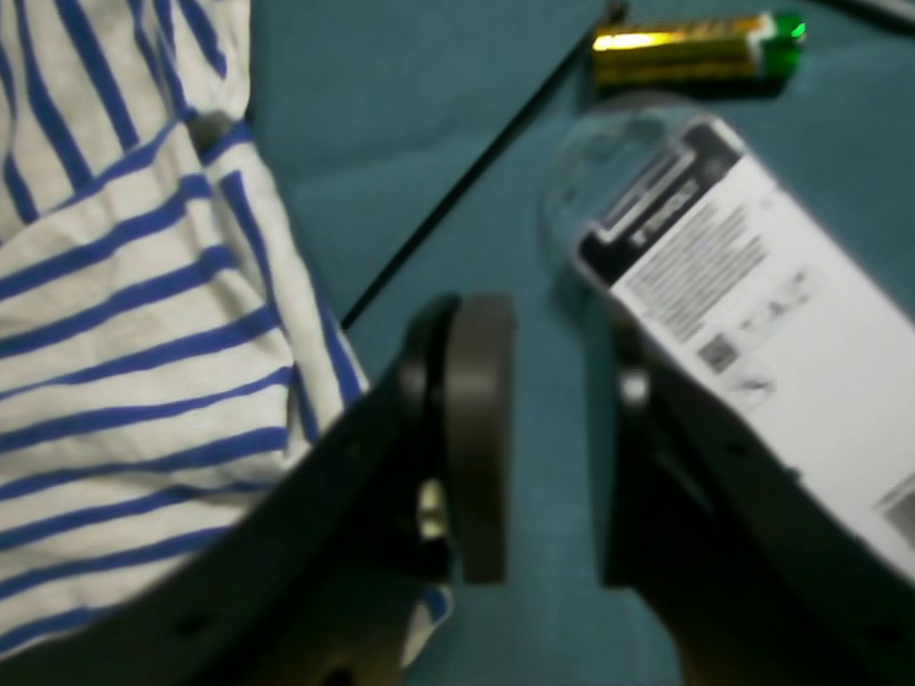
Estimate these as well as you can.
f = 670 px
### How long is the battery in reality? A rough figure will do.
2 inches

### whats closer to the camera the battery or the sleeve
the battery

